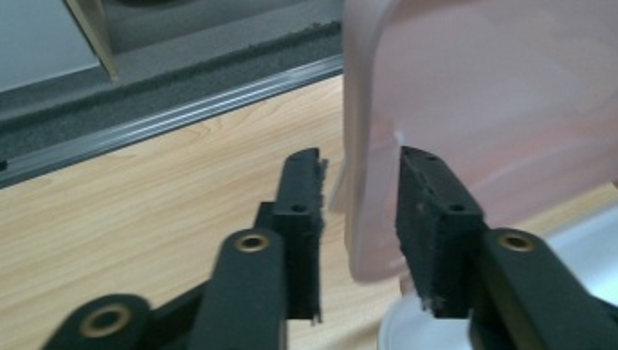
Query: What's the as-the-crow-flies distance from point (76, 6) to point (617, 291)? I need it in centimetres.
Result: 148.1
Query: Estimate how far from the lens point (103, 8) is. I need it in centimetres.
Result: 172.1
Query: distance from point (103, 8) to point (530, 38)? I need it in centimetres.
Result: 197.3
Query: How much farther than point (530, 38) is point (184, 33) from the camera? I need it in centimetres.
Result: 140.5
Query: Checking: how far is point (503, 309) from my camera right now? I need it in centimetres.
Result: 6.0
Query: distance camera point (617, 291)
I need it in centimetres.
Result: 22.4
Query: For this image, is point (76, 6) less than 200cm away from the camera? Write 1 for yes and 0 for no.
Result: 1
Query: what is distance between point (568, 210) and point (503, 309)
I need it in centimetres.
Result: 35.9
